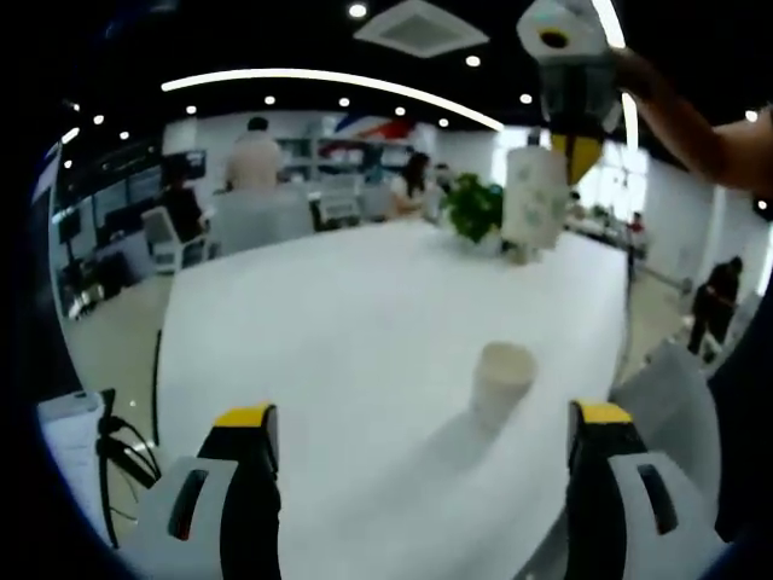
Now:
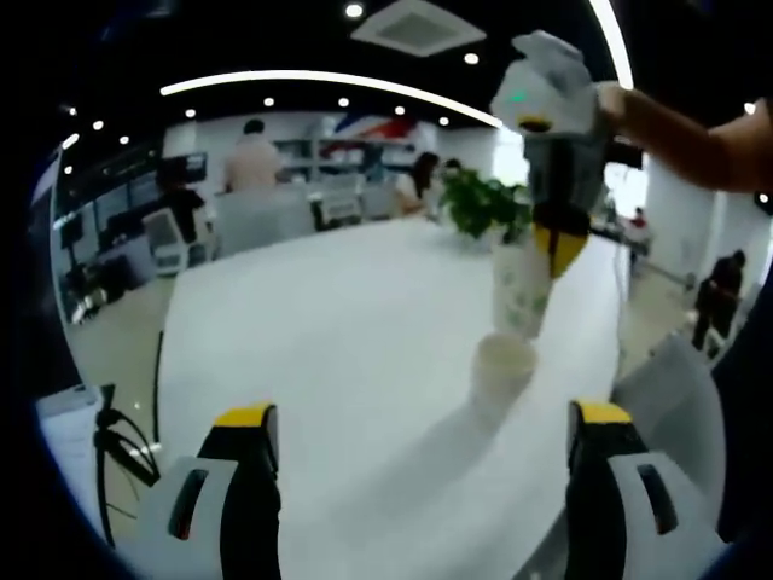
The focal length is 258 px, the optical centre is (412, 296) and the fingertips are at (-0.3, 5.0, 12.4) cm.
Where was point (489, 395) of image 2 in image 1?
[491, 402]
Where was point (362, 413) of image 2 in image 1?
[363, 417]
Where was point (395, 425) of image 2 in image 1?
[397, 430]
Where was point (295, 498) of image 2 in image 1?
[295, 499]
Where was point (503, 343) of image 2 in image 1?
[504, 351]
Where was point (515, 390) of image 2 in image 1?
[515, 397]
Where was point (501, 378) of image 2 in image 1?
[503, 386]
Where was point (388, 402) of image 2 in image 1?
[389, 407]
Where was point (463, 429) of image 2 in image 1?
[464, 435]
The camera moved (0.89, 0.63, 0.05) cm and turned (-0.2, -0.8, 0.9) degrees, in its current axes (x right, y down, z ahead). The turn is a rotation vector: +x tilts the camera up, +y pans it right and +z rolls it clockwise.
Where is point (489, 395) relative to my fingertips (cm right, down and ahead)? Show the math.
Same point in image 1: (491, 402)
Lens distortion: small
With the camera's turn undone = (491, 402) rotated by (0.2, 0.8, -0.9) degrees = (496, 400)
Disparity in x = 496 - 489 = 7 px, too small to triangulate
Depth by eye: about 26.0 cm
Right of the camera: about 8.5 cm
Down from the camera: about 10.9 cm
From the fingertips = (right, down, depth) - fingertips = (8.5, 10.9, 26.0) - (-0.3, 5.0, 12.4) = (8.8, 5.9, 13.6) cm
Between the fingers? no
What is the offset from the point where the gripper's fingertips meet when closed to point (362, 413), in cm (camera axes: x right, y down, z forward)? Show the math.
Same point in image 1: (363, 417)
Lens distortion: small
With the camera's turn undone = (363, 417) rotated by (0.2, 0.8, -0.9) degrees = (369, 416)
Disparity in x = 369 - 362 = 7 px, too small to triangulate
Depth by eye: about 31.1 cm
Right of the camera: about -6.5 cm
Down from the camera: about 15.4 cm
From the fingertips = (right, down, depth) - fingertips = (-6.5, 15.4, 31.1) - (-0.3, 5.0, 12.4) = (-6.2, 10.4, 18.7) cm
Between the fingers? no
